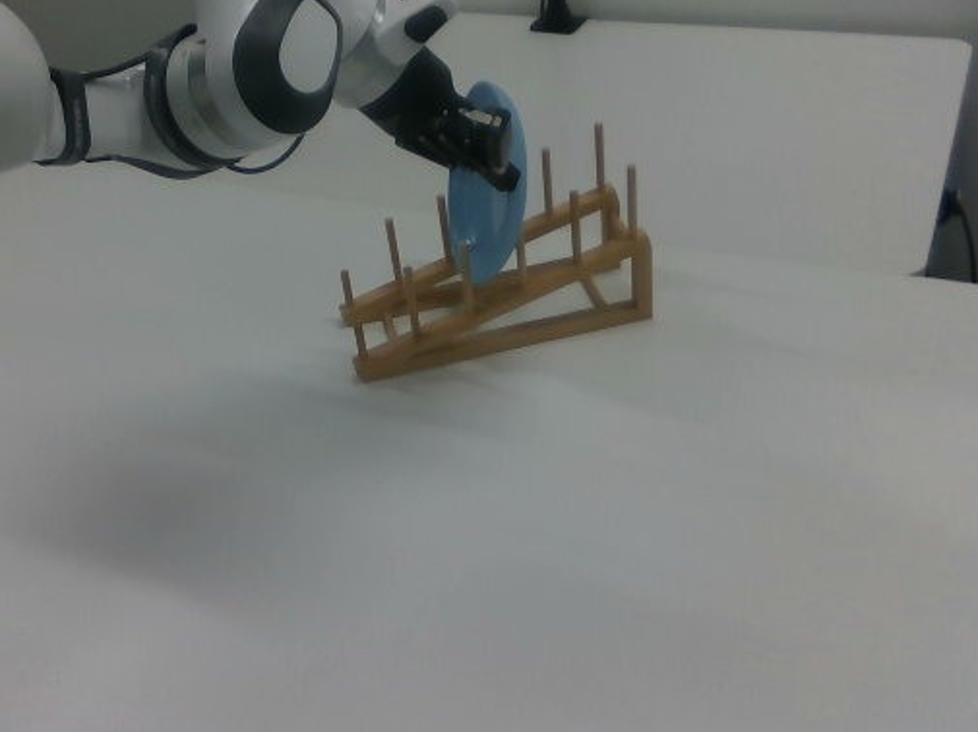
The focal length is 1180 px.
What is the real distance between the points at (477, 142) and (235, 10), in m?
0.273
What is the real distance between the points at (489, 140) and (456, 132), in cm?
3.0
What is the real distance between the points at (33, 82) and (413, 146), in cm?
43.6
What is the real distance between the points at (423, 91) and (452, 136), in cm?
6.0
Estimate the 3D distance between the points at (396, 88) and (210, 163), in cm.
16.0
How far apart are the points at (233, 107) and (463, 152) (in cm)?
25.2
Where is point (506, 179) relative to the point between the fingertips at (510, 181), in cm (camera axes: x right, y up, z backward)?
-0.5, 0.0, 1.9
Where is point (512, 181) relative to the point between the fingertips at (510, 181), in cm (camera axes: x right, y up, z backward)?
0.0, -0.2, 2.1
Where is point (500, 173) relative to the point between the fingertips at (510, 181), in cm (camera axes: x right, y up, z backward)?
-1.1, 0.5, 2.6
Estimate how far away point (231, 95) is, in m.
0.794
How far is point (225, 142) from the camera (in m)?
0.833
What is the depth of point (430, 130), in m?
0.986
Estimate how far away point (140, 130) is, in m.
0.854
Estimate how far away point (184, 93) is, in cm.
82.0
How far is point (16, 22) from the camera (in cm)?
65.7
